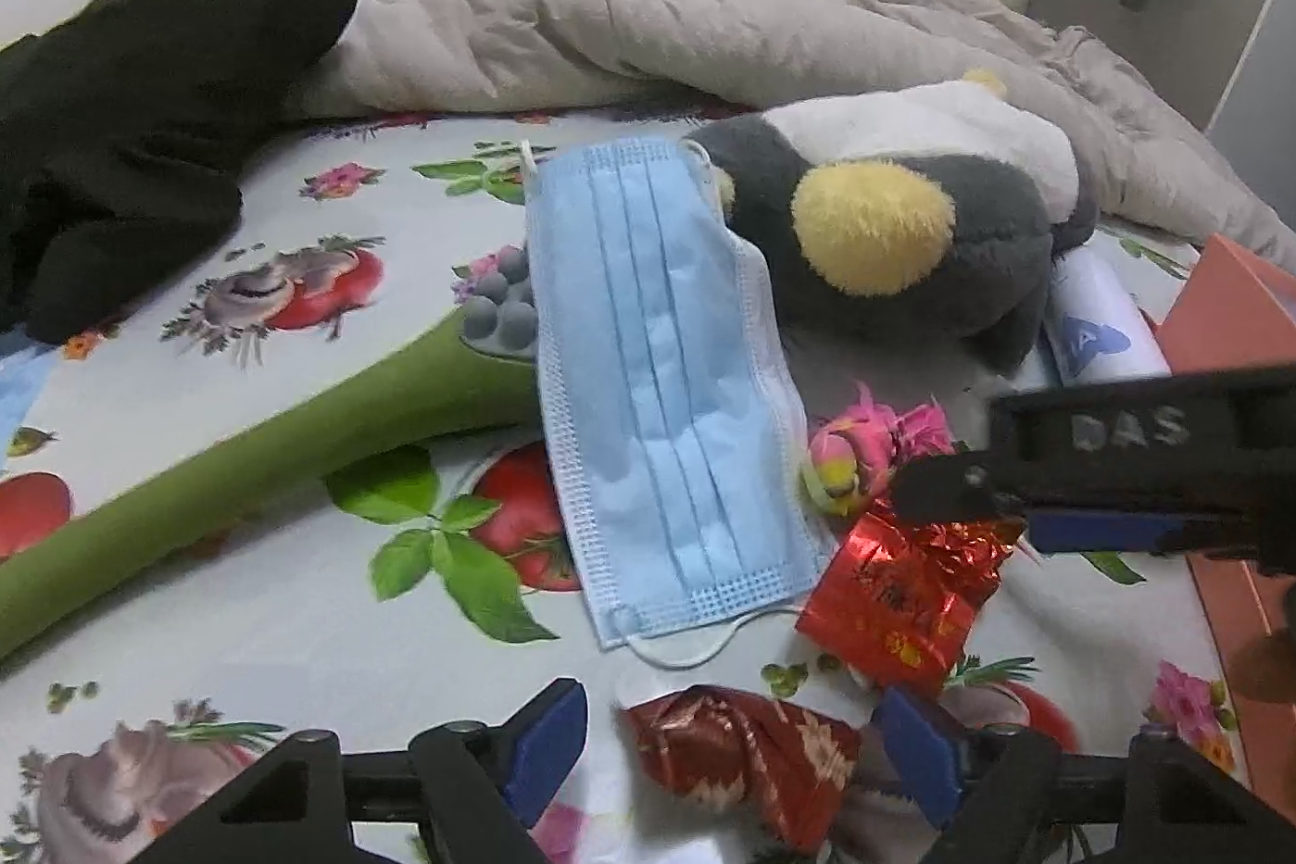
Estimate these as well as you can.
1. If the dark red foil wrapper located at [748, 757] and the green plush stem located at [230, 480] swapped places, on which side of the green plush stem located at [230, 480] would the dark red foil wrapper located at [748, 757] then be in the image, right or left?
left
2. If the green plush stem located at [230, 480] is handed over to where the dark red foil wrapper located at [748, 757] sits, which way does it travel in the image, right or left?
right
